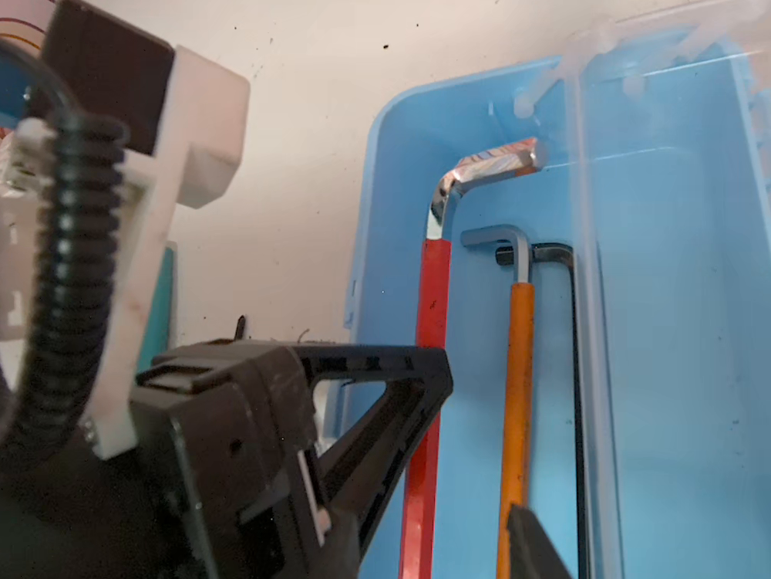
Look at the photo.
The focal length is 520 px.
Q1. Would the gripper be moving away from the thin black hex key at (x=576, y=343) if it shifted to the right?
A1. No.

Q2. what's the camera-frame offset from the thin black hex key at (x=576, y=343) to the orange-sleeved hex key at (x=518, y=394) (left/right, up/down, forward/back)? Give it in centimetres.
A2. Left by 2.9 cm / down by 1.9 cm / back by 1.1 cm.

